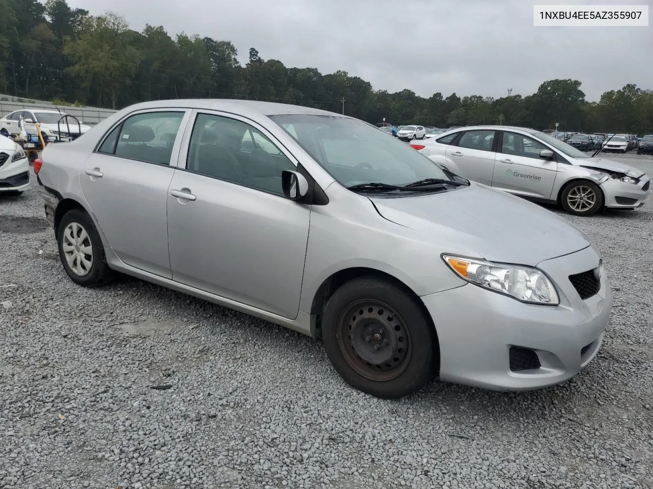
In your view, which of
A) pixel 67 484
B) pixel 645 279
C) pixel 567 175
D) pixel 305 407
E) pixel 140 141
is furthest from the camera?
pixel 567 175

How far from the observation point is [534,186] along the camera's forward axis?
363 inches

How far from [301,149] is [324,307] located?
988 mm

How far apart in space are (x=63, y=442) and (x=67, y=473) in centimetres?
24

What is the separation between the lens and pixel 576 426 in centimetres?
274

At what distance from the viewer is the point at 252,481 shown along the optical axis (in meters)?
2.26

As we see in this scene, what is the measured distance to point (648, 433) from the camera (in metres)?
2.69

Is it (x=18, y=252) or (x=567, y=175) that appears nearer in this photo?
(x=18, y=252)

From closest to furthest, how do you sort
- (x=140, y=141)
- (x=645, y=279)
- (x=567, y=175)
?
(x=140, y=141)
(x=645, y=279)
(x=567, y=175)

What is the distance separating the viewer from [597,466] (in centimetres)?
243

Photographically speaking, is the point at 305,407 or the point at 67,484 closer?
the point at 67,484

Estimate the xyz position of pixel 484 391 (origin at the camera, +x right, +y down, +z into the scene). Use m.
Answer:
(0.95, 0.88, 3.07)

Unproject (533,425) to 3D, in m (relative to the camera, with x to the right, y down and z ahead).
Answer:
(1.12, 0.97, 2.75)

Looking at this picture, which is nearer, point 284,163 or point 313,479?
point 313,479

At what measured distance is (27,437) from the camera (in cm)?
248

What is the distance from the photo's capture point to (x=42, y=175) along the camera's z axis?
4527 millimetres

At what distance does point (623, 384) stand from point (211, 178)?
2936 mm

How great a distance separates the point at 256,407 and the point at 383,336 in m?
0.80

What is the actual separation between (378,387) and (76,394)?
1684 millimetres

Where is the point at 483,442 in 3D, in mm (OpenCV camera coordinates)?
(798, 1008, 2594)

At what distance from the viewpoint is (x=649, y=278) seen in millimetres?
5410

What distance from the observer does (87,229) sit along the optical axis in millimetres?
4156

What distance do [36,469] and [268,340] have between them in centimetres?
164
